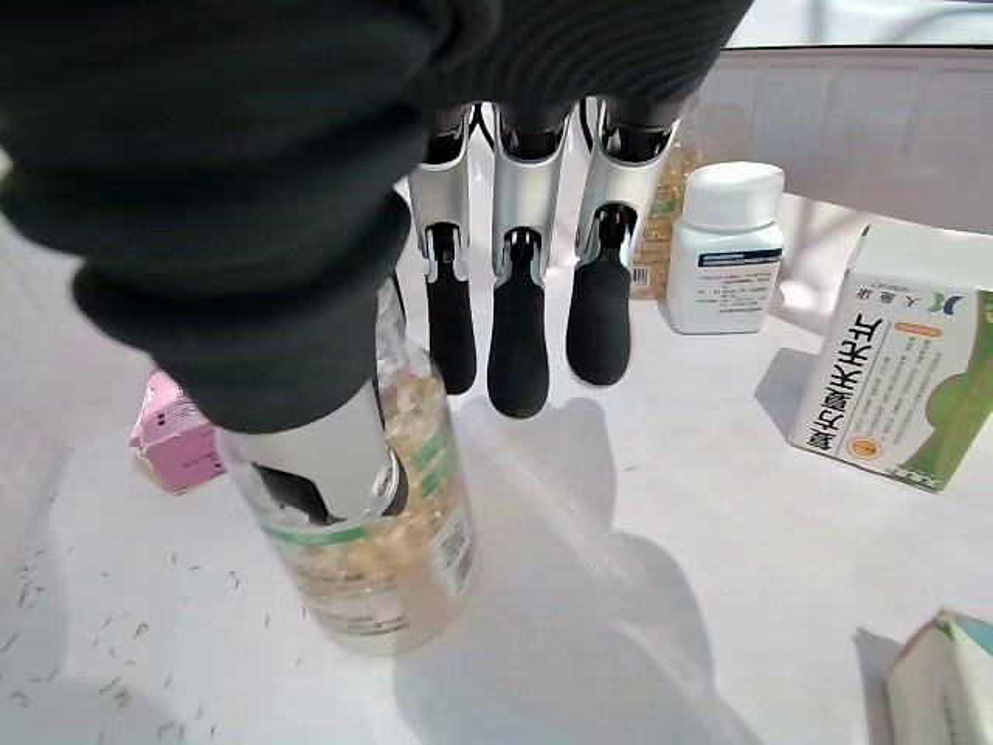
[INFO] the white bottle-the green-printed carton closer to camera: the green-printed carton
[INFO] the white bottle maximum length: 74 mm
